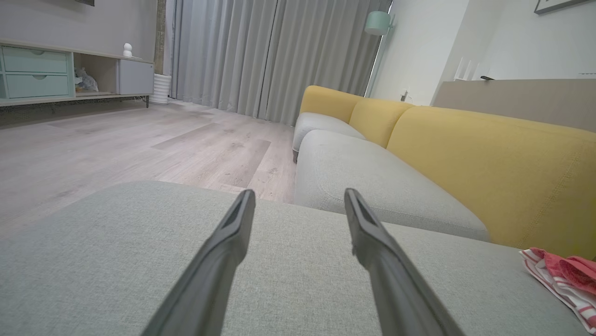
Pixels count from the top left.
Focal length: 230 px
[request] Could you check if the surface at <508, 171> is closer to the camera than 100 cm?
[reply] yes
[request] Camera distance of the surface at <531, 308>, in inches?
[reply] Roughly 11.2 in.
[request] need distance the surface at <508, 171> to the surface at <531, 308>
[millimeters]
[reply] Around 578 mm.
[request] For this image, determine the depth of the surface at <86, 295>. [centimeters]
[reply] The camera is 19.0 cm from the surface at <86, 295>.
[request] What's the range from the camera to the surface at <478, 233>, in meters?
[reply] It's roughly 0.643 m from the lens.
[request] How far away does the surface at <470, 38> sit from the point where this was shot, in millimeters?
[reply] It's 1570 mm away.
